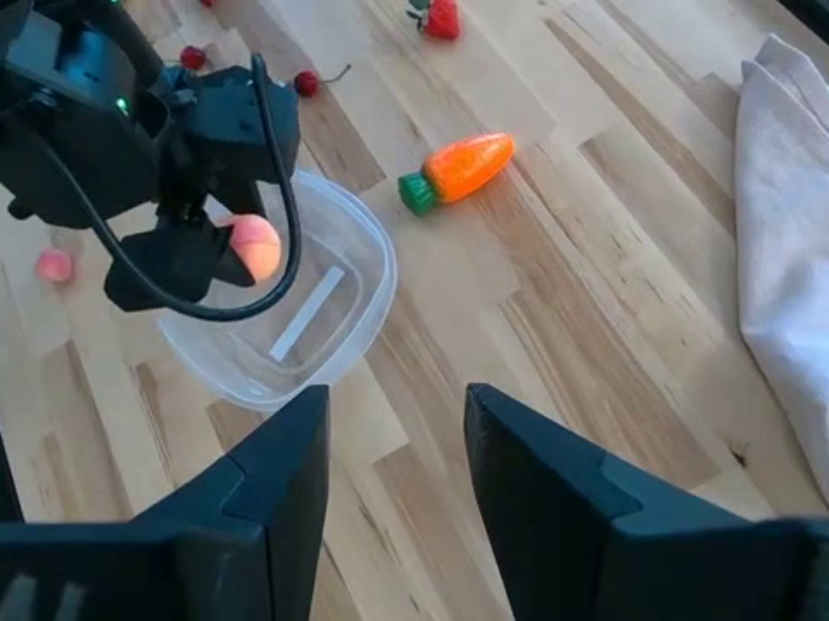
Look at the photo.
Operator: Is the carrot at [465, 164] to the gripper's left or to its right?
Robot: Right.
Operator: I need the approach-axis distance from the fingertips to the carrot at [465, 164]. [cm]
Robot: 33.6 cm.
